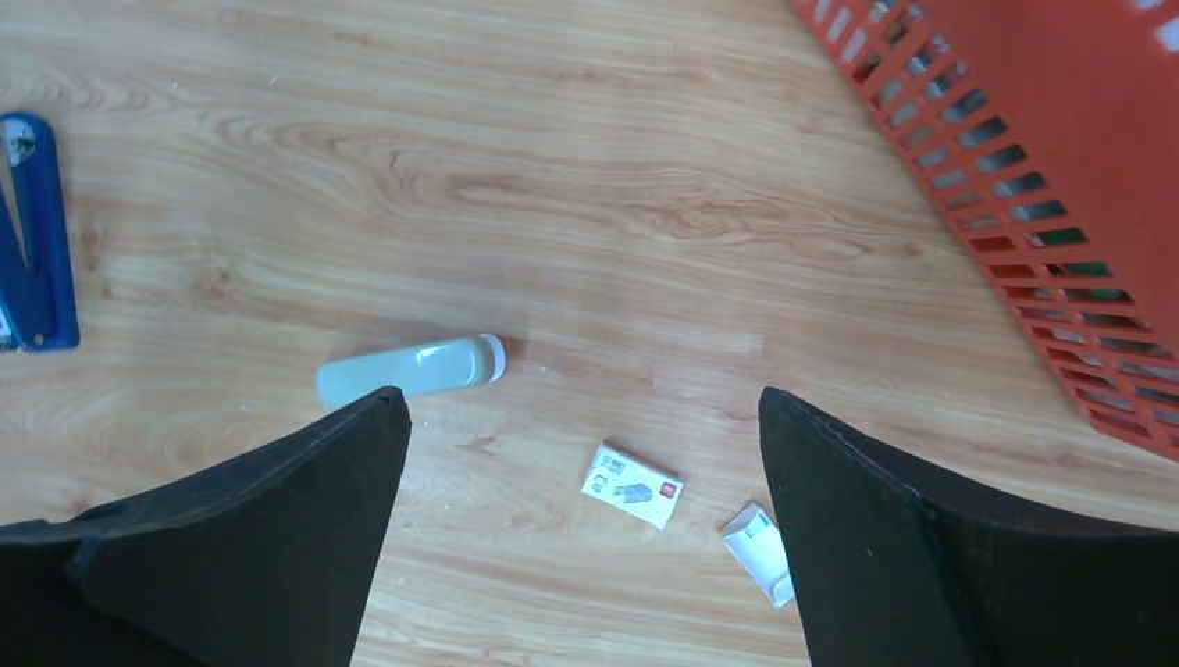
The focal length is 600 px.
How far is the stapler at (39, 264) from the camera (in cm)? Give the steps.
True span ≈ 14.7 cm
Edge pixels: (39, 118), (39, 350)
Span in pixels = 350 - 118 = 232 px
Depth = focal length * true span / span in pixels = 600 * 14.7 / 232 = 38.0 cm
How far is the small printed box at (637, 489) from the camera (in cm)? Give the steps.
True span ≈ 5.4 cm
Edge pixels: (591, 466), (673, 507)
Span in pixels = sqrt((673 - 591)^2 + (507 - 466)^2) = 92 px
Depth = focal length * true span / span in pixels = 600 * 5.4 / 92 = 35.2 cm
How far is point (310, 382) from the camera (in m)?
0.378
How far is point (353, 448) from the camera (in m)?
0.114
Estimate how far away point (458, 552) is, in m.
0.375
